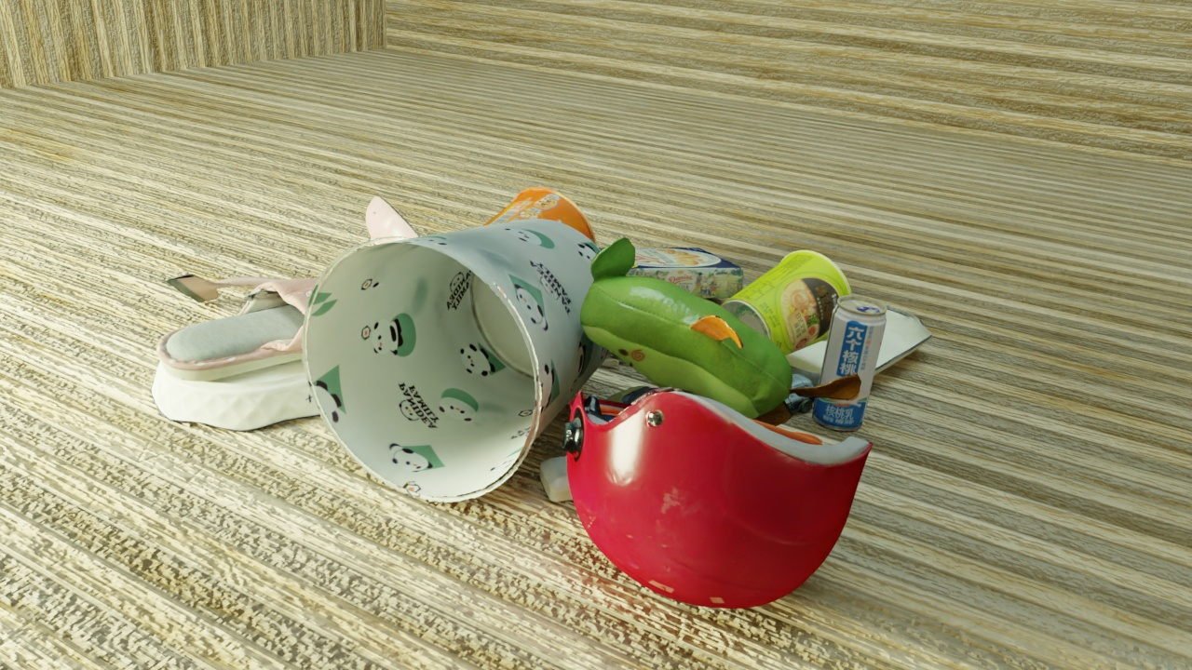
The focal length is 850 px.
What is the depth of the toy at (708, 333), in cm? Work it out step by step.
Endpoints: (603, 250), (851, 398)
Physical span ≈ 25.2 cm
Span in the image = sqrt((851 - 603)^2 + (398 - 250)^2) = 289 px
Depth = focal length * physical span / span in the image = 850 * 25.2 / 289 = 74.1 cm
